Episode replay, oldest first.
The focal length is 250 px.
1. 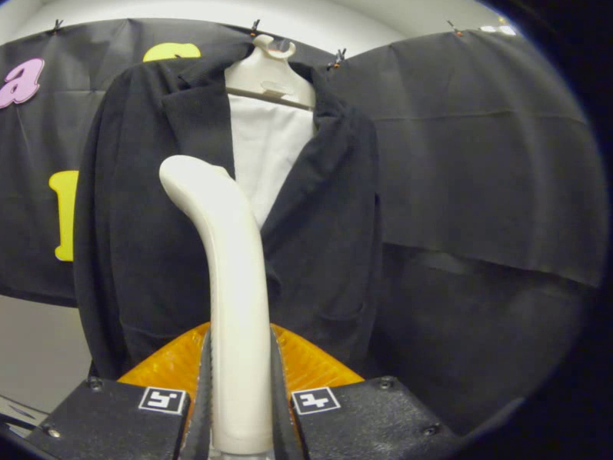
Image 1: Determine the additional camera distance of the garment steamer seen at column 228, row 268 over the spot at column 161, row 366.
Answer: approx. 3.5 cm
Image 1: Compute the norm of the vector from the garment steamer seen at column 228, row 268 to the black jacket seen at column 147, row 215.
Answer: approx. 15.6 cm
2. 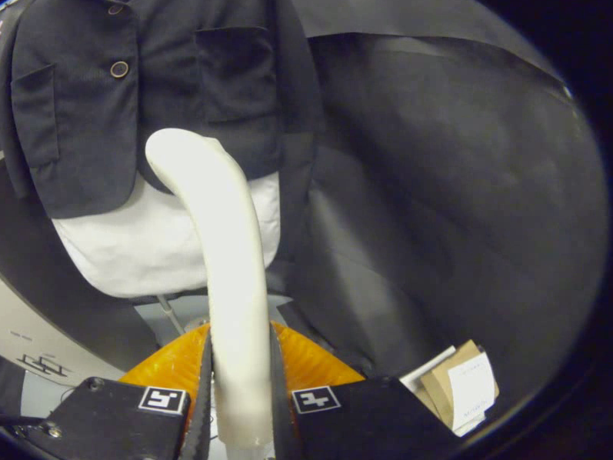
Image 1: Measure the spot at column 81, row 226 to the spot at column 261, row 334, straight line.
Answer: approx. 25.5 cm
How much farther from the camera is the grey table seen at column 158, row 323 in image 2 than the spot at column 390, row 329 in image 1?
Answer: 26.0 cm
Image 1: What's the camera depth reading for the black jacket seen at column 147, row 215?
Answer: approx. 20.6 cm
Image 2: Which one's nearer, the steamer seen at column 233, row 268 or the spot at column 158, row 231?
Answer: the steamer seen at column 233, row 268
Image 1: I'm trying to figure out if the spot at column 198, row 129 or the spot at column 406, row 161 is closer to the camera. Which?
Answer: the spot at column 198, row 129
